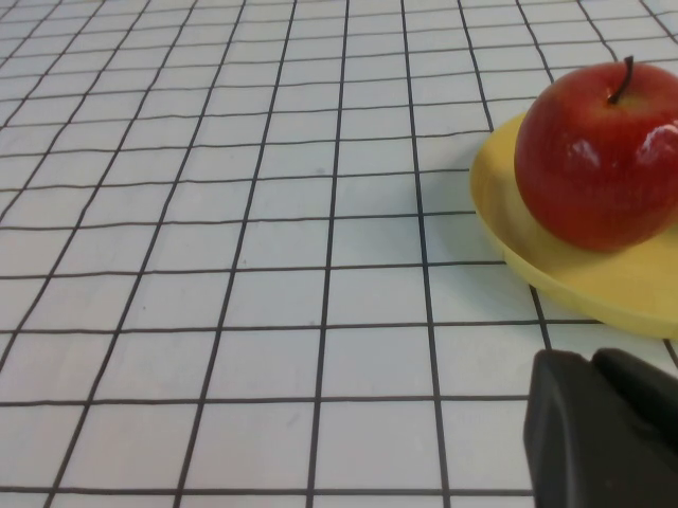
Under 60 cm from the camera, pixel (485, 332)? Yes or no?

yes

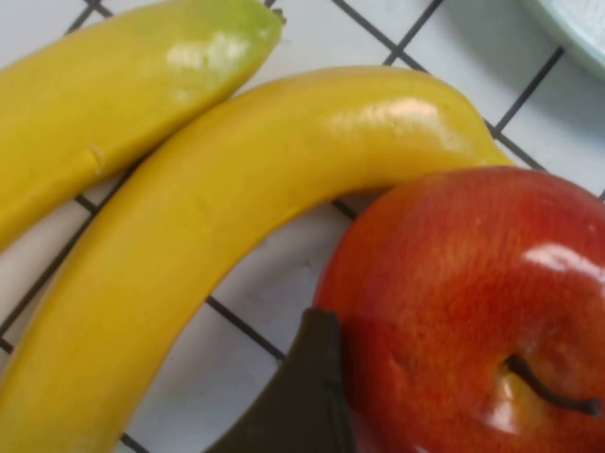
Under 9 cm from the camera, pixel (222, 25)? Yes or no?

no

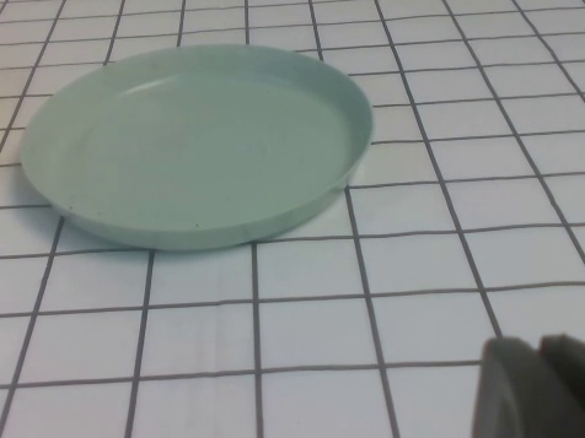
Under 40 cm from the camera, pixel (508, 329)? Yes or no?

yes

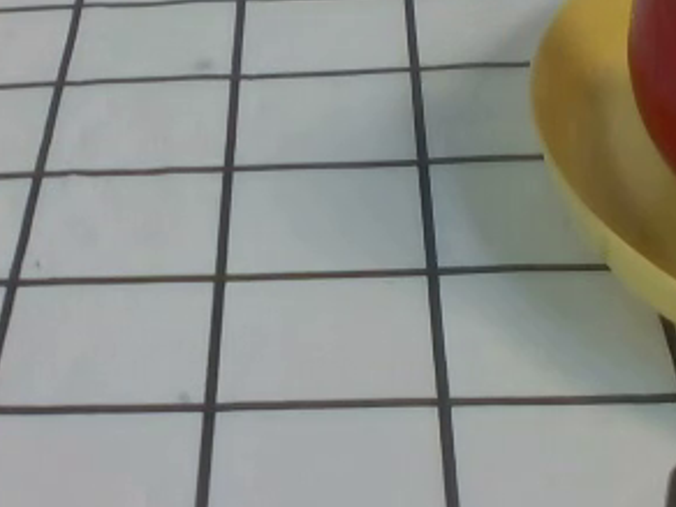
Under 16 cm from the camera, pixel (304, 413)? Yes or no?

no

